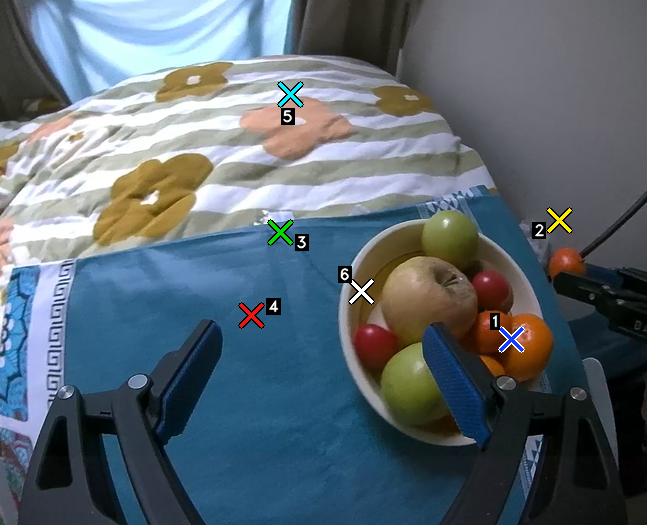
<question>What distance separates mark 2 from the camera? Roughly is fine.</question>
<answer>0.61m, roughly.</answer>
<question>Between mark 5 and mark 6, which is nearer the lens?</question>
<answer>Mark 6.</answer>
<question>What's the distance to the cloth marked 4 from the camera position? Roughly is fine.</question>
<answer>Depth: 0.23m.</answer>
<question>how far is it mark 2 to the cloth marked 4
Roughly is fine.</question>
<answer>I'd say 0.85m.</answer>
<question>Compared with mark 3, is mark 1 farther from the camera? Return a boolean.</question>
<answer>False</answer>
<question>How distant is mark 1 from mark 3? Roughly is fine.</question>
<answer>Around 0.23m, point to point.</answer>
